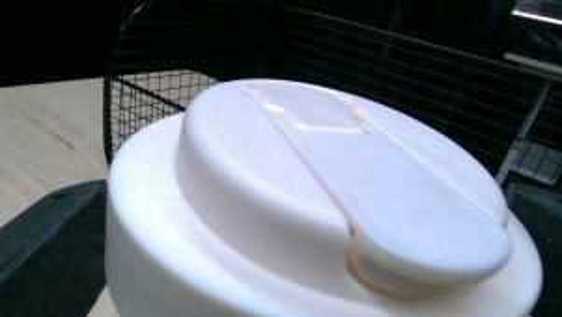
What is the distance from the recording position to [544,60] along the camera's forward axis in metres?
1.355

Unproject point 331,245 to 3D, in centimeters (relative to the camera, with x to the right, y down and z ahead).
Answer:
(0.7, 1.1, 5.4)

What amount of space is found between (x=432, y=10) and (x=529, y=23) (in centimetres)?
39.7

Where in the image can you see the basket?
[389, 62]

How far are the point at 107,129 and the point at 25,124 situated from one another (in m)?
0.154

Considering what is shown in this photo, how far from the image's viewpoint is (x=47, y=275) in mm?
64

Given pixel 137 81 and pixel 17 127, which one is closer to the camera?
pixel 17 127

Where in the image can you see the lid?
(323, 211)

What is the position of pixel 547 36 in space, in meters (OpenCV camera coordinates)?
(0.850, -0.390, 1.335)

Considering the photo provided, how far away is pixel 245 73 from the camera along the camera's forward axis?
5.748 ft

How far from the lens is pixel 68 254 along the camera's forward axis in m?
0.070

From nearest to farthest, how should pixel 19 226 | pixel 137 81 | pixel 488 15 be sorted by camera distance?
pixel 19 226
pixel 137 81
pixel 488 15

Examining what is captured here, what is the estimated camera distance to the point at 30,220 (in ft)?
0.222

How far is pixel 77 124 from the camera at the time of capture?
462mm

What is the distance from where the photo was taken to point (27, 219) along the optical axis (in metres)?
0.068

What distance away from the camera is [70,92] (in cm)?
54.1

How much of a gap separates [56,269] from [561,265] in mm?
90
